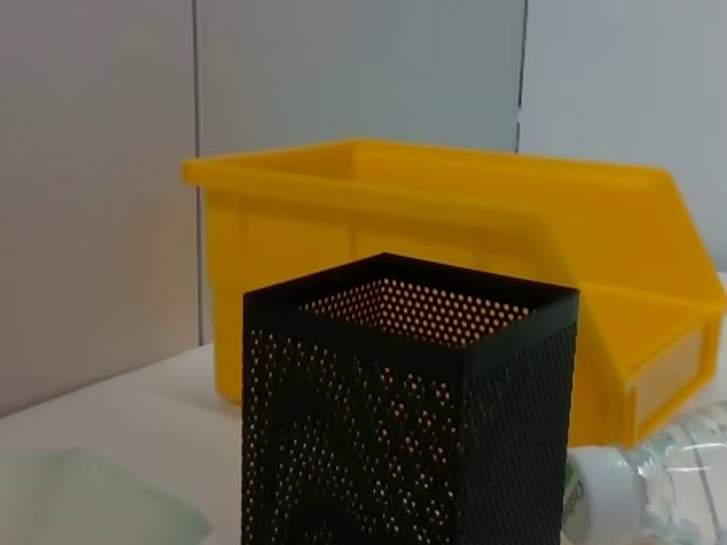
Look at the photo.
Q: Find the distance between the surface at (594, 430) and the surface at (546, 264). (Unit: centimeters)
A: 6.2
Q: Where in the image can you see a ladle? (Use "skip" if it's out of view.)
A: skip
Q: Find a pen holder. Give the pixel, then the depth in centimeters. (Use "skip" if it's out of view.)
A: (407, 457), 24.5 centimeters
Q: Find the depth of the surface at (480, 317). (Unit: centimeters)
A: 30.1
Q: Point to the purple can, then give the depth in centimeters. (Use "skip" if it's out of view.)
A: skip
